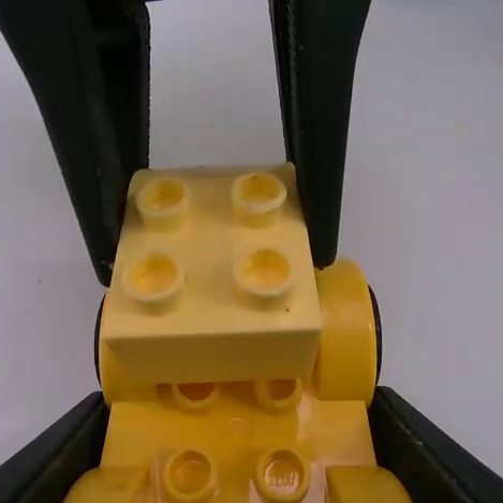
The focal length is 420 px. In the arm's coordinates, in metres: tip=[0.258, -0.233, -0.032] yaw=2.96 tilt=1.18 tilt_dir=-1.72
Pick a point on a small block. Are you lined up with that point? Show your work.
Small block: at (210, 235)
Spot straight below the gripper: (243, 413)
Error right in the image ~ -0.002 m
Error up in the image ~ 0.012 m
Image right, in the arm's axes = (cos(yaw), sin(yaw)) = (cos(2.96), sin(2.96)) = (-0.984, 0.181)
Image up, in the arm's axes = (-sin(yaw), cos(yaw)) = (-0.181, -0.984)
Move = error right * image right + error up * image up = -0.002 * (-0.984, 0.181) + 0.012 * (-0.181, -0.984) = (0.000, -0.012) m
Goal = tip + move = (0.258, -0.233) + (0.000, -0.012) = (0.258, -0.245) m
Distance to move = sqrt(0.000**2 + (-0.012)**2) = 0.012 m
Lined up (within 0.02 m)? 0.012 < 0.02, so yes
